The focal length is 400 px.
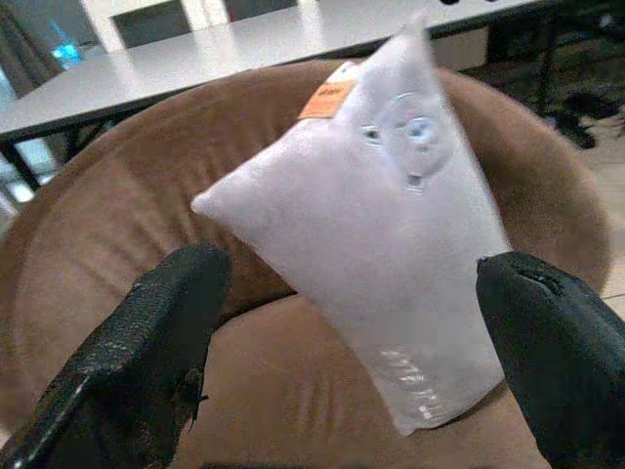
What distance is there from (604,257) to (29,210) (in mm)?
801

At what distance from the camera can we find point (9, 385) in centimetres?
49.0

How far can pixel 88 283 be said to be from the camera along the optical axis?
56.2cm

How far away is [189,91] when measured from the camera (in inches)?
27.60

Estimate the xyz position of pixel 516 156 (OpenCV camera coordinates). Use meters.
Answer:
(0.271, -0.105, 0.534)

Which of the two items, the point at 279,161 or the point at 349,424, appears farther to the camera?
the point at 349,424

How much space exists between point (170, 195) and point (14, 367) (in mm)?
308

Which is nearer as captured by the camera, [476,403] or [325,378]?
[476,403]

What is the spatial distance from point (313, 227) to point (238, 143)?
0.363 m

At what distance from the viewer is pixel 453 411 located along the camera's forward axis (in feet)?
1.531

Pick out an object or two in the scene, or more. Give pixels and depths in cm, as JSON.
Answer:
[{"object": "orange tag", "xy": [332, 97], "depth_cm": 36.4}]

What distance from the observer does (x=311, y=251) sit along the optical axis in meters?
0.360

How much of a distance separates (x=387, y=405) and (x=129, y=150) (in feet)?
1.782

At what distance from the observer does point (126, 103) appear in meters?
0.760

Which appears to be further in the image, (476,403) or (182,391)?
(476,403)

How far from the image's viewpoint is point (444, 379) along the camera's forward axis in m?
0.434

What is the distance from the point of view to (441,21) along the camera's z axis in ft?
2.469

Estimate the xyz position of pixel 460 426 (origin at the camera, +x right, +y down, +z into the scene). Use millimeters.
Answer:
(181, 240, 495)
